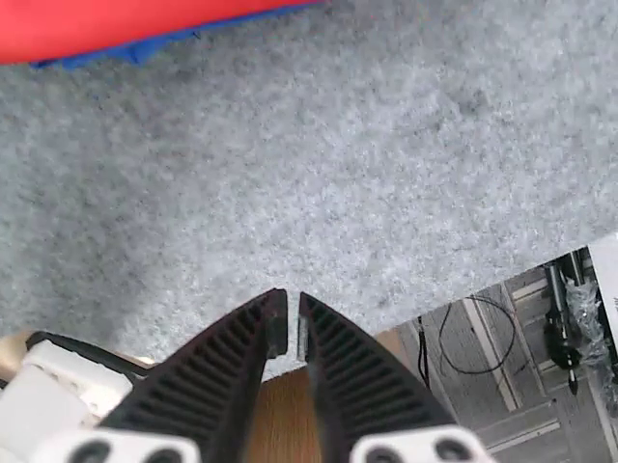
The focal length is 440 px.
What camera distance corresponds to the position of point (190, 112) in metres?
0.20

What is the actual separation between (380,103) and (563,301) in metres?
1.05

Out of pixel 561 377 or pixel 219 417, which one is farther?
pixel 561 377

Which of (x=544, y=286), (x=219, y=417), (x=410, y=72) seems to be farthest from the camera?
(x=544, y=286)

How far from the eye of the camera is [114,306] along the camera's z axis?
0.24 metres

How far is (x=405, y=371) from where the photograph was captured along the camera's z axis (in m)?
0.10

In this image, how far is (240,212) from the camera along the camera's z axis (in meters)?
0.23

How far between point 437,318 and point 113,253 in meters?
1.02

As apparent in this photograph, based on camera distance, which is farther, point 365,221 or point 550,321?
point 550,321

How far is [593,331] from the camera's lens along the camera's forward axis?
3.476 ft

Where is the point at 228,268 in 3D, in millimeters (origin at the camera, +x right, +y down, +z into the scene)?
(-41, 22, 236)

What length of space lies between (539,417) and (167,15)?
1449 millimetres

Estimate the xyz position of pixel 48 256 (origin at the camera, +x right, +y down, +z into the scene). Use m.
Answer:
(-0.133, 0.014, 0.229)

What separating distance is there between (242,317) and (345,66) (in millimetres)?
133

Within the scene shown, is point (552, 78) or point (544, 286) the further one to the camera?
point (544, 286)

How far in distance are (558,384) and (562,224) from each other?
3.938 ft

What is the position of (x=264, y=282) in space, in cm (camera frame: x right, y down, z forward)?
(-2.2, 3.0, 24.0)

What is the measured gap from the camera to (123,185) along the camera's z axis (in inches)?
8.51

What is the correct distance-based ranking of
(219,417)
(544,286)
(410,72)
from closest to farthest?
(219,417) < (410,72) < (544,286)

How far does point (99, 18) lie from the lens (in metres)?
0.14

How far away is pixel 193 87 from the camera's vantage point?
201 mm

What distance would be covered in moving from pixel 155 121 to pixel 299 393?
1.019 feet

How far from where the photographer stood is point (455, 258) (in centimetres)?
24.1
